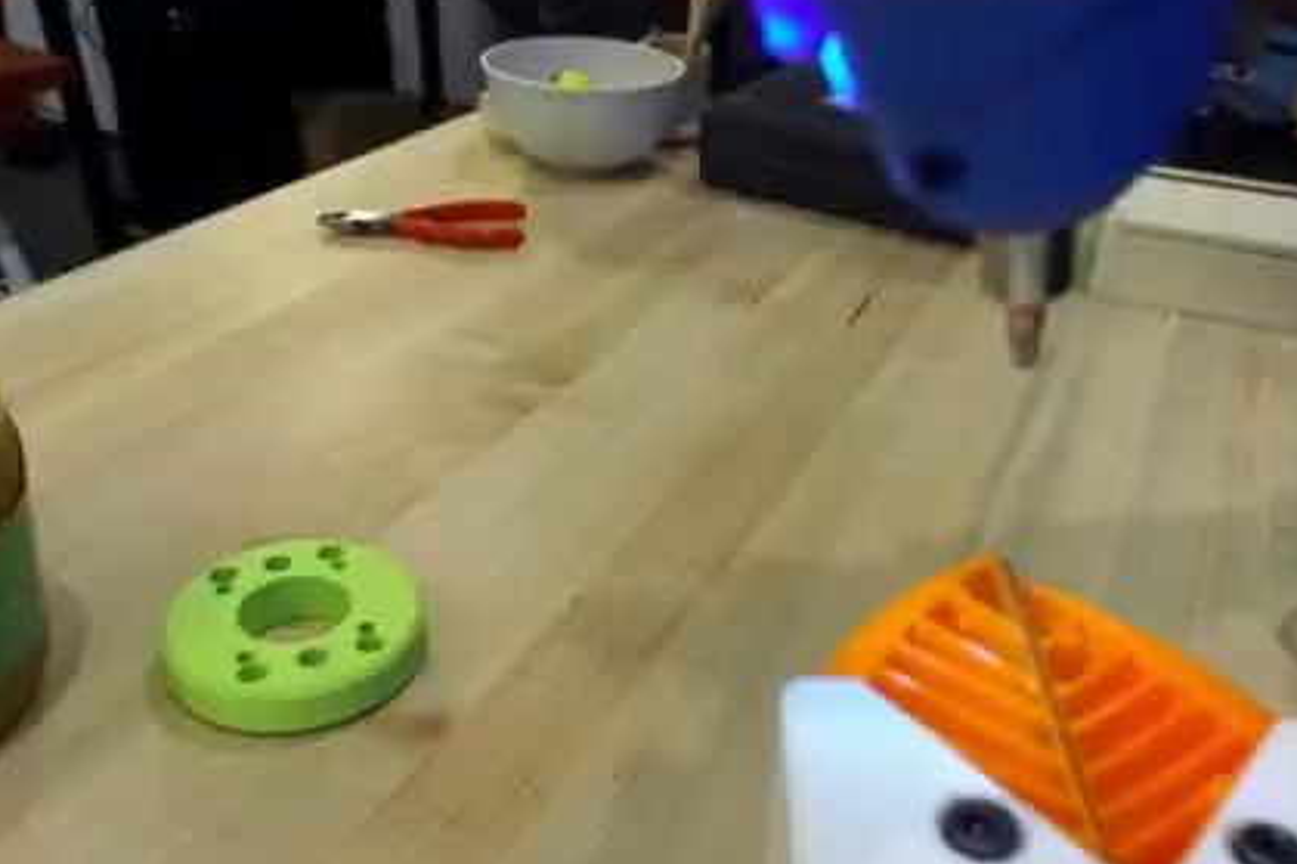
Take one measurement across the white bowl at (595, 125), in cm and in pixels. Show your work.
Actual size: about 14.3 cm
Opposite edges: (487, 103), (682, 103)
Size in the image = 682 - 487 = 195 px
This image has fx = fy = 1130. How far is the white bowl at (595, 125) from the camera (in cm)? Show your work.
Distance = focal length * actual size / size in the image = 1130 * 14.3 / 195 = 82.9 cm
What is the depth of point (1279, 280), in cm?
69.7
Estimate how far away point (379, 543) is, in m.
0.466
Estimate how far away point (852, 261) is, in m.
0.750
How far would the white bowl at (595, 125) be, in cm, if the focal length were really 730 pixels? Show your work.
Distance = focal length * actual size / size in the image = 730 * 14.3 / 195 = 53.5 cm
